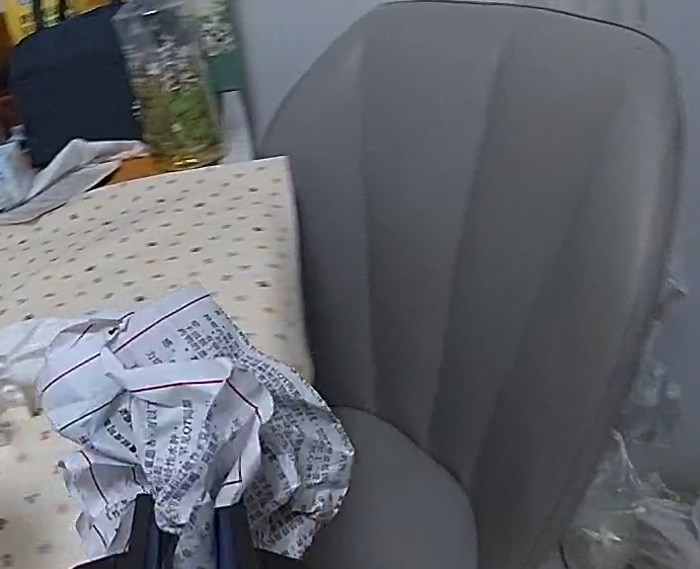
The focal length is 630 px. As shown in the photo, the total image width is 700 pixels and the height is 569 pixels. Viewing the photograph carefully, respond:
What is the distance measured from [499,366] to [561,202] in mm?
163

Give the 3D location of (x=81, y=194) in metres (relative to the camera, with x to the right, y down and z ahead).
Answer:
(-0.275, -0.099, 0.604)

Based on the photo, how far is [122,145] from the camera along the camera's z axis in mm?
704

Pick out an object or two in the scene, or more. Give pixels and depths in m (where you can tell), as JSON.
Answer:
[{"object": "crumpled printed paper", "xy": [197, 413], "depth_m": 0.110}, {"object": "clear bag", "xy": [652, 532]}, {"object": "grey chair", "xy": [474, 281], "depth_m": 0.586}]

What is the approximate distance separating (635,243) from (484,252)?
0.200 metres

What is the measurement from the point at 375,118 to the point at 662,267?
13.96 inches

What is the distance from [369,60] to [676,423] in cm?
87.1

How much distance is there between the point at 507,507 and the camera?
51.5 centimetres

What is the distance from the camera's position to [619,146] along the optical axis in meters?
0.412

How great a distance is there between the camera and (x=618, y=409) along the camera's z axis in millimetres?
407

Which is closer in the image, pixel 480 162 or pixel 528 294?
pixel 528 294

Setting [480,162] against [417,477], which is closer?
[480,162]

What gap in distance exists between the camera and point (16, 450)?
0.991 ft

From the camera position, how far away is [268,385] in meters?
0.126

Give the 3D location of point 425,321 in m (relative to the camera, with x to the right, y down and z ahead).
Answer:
(0.081, 0.037, 0.653)

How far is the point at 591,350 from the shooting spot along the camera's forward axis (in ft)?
1.348

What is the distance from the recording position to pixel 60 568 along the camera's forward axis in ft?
0.774

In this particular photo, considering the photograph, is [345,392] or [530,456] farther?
[345,392]
